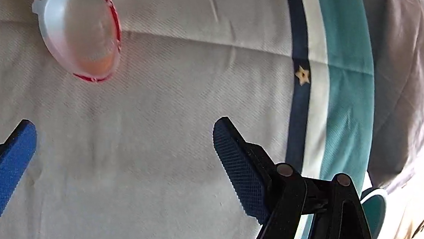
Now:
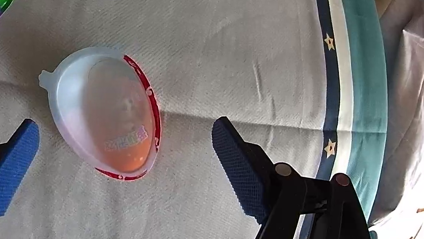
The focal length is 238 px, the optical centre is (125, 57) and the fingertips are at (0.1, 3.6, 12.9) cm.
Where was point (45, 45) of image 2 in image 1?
out of view
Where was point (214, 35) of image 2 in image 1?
out of view
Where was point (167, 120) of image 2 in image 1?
[133, 37]
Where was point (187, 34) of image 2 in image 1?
out of view
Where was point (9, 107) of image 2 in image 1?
[10, 38]
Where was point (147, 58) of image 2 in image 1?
out of view
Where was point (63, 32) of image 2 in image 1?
out of view
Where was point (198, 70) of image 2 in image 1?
out of view
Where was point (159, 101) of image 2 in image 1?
[126, 22]
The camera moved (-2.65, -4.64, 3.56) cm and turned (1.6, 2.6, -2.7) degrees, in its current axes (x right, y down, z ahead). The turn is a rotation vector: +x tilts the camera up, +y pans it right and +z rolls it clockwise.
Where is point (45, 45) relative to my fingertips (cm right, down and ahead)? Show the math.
Match in image 1: out of view, so can't triangulate
Estimated depth ≈ 14.7 cm
Right of the camera ≈ -5.1 cm
Down from the camera ≈ -0.8 cm
Offset = (right, down, depth) − fingertips = (-5.1, -0.8, 14.7) − (0.1, 3.6, 12.9) = (-5.2, -4.4, 1.8) cm
Between the fingers? no
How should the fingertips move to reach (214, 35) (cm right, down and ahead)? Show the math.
Match in image 1: out of view, so can't triangulate
Estimated depth ≈ 14.9 cm
Right of the camera ≈ 5.9 cm
Down from the camera ≈ -1.5 cm
Offset = (right, down, depth) − fingertips = (5.9, -1.5, 14.9) − (0.1, 3.6, 12.9) = (5.8, -5.1, 2.0) cm
Between the fingers? no
